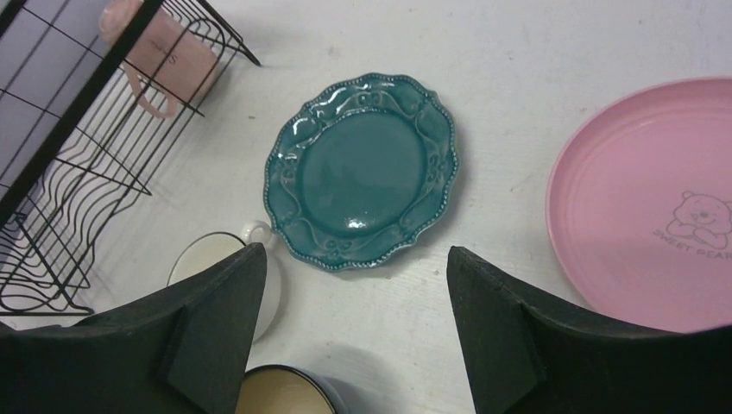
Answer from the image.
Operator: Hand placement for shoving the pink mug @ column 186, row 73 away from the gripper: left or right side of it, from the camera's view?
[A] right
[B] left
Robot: [A] right
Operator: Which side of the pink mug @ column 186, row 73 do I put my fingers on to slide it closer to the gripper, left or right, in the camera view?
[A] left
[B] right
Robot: [A] left
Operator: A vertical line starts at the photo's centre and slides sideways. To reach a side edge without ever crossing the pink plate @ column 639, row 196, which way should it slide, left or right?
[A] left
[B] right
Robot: [A] left
